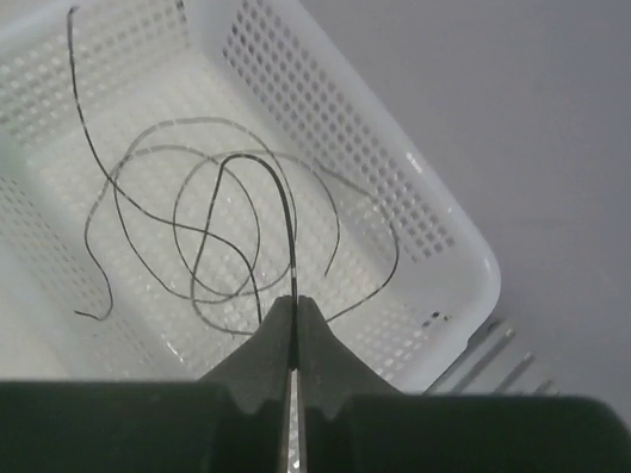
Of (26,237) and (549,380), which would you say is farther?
(549,380)

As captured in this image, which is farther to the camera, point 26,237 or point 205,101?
point 205,101

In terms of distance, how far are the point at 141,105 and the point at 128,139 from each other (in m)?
0.034

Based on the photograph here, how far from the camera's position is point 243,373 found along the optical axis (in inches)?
3.23

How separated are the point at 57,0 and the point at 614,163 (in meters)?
0.356

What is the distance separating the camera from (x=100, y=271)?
0.361 metres

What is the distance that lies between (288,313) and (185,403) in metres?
0.090

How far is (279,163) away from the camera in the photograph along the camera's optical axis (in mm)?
418

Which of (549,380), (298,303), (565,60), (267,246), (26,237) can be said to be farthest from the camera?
(549,380)

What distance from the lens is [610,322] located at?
35.4cm

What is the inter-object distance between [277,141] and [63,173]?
7.07 inches

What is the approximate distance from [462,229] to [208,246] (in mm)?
202

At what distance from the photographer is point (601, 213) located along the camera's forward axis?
305mm

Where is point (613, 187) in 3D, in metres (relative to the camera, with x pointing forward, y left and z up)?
(0.287, -0.180, 0.029)

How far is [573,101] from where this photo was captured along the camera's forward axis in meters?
0.275

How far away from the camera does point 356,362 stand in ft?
0.292

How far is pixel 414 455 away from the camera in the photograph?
0.030 meters

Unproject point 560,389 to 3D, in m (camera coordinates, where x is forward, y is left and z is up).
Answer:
(0.448, -0.235, -0.147)

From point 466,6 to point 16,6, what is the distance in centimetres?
27.2

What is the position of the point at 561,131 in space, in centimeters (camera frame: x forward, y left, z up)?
(29.2, -15.0, 6.4)

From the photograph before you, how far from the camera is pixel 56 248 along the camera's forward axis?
12.86 inches

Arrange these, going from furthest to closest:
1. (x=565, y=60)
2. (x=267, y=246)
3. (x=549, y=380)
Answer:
(x=549, y=380)
(x=267, y=246)
(x=565, y=60)

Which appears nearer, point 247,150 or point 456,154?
point 456,154
